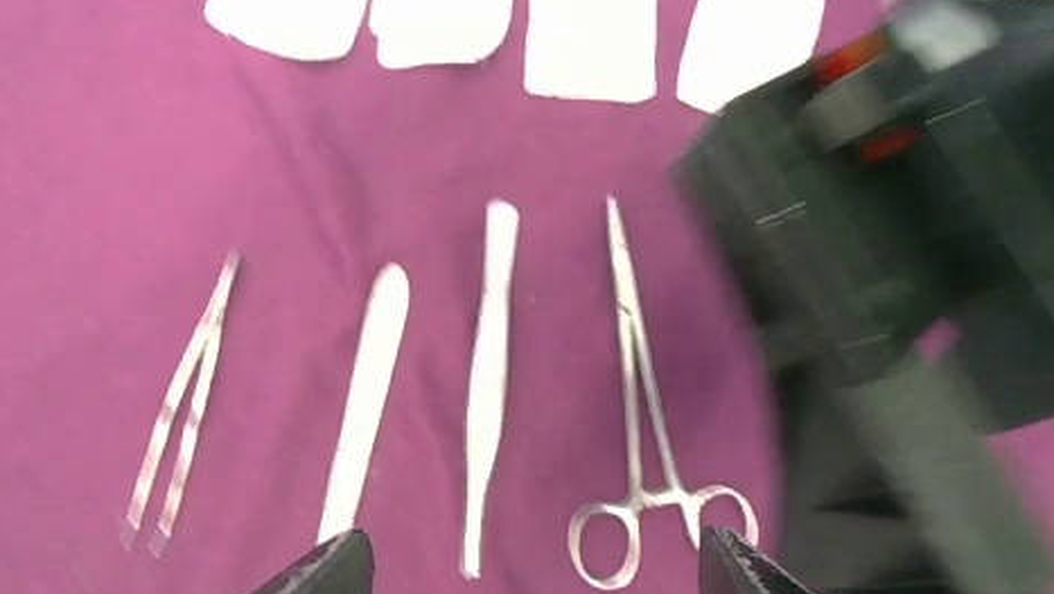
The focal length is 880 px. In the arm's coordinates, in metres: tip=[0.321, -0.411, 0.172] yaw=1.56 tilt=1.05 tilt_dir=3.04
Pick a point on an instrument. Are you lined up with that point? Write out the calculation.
Instrument: pixel (633, 342)
Where the gripper would land if lowered vertically: (476, 557)
Gap right in the picture ≈ 0.054 m
Gap up in the picture ≈ 0.079 m
Picture right, in the arm's axes = (cos(yaw), sin(yaw)) = (cos(1.56), sin(1.56)) = (0.011, 1.000)
Picture up, in the arm's axes = (-sin(yaw), cos(yaw)) = (-1.000, 0.011)
Move = gap right * picture right + gap up * picture up = 0.054 * (0.011, 1.000) + 0.079 * (-1.000, 0.011) = (-0.078, 0.055) m
Target = tip + move = (0.321, -0.411) + (-0.078, 0.055) = (0.243, -0.356) m
Length of the move = sqrt((-0.078)^2 + 0.055^2) = 0.095 m
Lined up (within 0.02 m)? 0.095 >= 0.02, so no
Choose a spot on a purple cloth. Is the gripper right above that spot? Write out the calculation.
Purple cloth: pixel (66, 150)
Where the gripper would land if lowered vertically: (476, 557)
Gap right in the picture ≈ -0.142 m
Gap up in the picture ≈ 0.132 m
Picture right, in the arm's axes = (cos(yaw), sin(yaw)) = (cos(1.56), sin(1.56)) = (0.011, 1.000)
Picture up, in the arm's axes = (-sin(yaw), cos(yaw)) = (-1.000, 0.011)
Move = gap right * picture right + gap up * picture up = -0.142 * (0.011, 1.000) + 0.132 * (-1.000, 0.011) = (-0.134, -0.141) m
Target = tip + move = (0.321, -0.411) + (-0.134, -0.141) = (0.187, -0.552) m
Length of the move = sqrt((-0.134)^2 + (-0.141)^2) = 0.195 m
Lined up (within 0.02 m)? 0.195 >= 0.02, so no
